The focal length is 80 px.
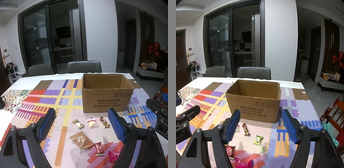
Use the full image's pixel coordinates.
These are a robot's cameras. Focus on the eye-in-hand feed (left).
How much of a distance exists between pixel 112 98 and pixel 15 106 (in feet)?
2.170

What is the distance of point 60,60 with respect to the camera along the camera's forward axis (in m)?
3.378

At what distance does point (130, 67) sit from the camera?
9.082ft

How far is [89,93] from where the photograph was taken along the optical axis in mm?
319

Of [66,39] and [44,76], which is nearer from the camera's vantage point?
[44,76]

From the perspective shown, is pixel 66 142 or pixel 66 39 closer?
pixel 66 142

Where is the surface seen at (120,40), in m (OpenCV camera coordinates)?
(1.672, -2.013, 2.952)

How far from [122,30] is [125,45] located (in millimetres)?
756

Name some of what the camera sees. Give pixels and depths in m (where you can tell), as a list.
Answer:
- gold candy (78, 124): 0.325 m
- gold-orange pouch (81, 140): 0.234 m
- twisted brown candy (104, 122): 0.314 m
- patterned worktop (69, 90): 0.565 m
- pink wrapper (113, 155)
- clear packet (92, 123)

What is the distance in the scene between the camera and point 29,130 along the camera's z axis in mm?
58

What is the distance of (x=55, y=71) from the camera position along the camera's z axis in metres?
1.745

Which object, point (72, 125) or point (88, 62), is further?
point (88, 62)

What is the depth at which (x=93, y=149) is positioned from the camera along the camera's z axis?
226mm

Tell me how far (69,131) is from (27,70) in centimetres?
202.4

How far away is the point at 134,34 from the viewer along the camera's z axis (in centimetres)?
196.4

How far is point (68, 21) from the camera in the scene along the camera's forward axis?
2.593 metres

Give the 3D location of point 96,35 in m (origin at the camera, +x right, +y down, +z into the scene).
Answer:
(0.234, -0.876, 1.222)

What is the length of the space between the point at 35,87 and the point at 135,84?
89.1 cm
